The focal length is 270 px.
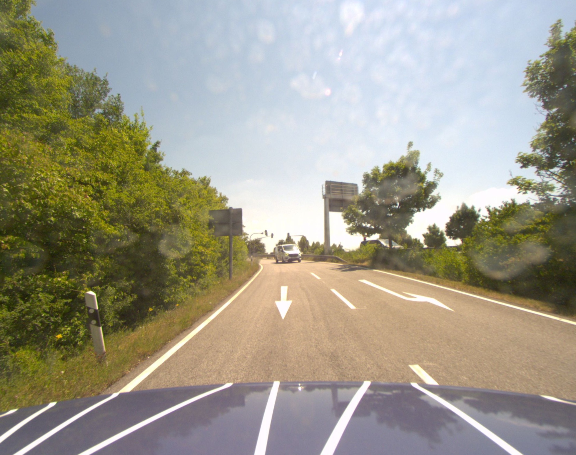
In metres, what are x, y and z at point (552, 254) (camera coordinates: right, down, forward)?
(6.71, 0.73, 7.09)

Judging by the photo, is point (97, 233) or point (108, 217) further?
point (108, 217)

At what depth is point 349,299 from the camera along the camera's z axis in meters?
8.07

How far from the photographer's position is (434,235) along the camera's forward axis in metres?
59.9

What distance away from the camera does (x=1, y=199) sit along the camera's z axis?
402 centimetres

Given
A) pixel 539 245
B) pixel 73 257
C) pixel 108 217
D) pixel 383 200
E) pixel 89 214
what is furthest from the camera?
pixel 383 200

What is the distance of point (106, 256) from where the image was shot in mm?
5854

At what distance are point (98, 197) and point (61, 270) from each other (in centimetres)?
206

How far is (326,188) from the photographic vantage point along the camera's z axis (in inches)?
1174

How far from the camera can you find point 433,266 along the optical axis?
1332cm

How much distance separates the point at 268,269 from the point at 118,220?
1534cm

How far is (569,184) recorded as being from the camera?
8.65 metres

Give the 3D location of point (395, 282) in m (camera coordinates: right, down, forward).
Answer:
(4.25, 2.24, 10.77)

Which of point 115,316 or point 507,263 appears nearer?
point 115,316

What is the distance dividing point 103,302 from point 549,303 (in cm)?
1067

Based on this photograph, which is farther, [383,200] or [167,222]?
[383,200]

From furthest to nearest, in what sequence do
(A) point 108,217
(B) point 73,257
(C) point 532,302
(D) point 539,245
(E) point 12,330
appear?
(C) point 532,302
(D) point 539,245
(A) point 108,217
(B) point 73,257
(E) point 12,330

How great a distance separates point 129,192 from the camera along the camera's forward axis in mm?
6726

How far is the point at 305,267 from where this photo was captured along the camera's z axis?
21.1 m

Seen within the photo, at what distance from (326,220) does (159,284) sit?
79.7 feet

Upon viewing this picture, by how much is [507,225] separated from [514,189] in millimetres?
2476

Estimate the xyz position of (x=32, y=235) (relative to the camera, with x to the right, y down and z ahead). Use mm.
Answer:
(-5173, 159, 5193)

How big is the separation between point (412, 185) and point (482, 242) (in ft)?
27.2
